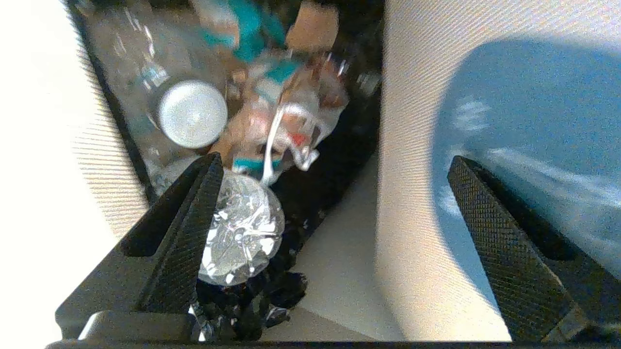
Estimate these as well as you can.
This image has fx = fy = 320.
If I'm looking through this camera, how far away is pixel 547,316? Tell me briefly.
About 69 mm from the camera.
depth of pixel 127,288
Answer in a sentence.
It's about 64 mm away.
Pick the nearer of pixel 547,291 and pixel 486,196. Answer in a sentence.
It's pixel 547,291.
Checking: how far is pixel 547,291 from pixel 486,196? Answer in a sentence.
My estimate is 32 mm.
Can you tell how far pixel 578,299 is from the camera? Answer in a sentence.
It's about 62 mm away.
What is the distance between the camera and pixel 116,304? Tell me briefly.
About 61 mm from the camera.
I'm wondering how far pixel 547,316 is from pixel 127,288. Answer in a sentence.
The distance is about 91 mm.
